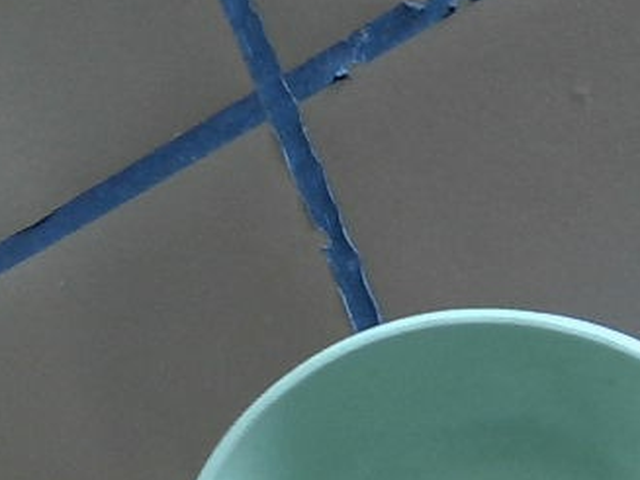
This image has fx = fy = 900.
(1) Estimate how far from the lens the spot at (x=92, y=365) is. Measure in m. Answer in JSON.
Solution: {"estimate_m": 0.301}
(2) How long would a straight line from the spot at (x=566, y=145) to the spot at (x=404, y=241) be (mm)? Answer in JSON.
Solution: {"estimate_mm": 52}
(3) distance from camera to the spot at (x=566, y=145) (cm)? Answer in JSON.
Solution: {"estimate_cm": 23.6}
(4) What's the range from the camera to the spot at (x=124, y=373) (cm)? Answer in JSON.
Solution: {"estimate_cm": 29.5}
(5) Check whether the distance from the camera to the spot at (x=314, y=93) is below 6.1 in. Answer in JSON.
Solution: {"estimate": false}
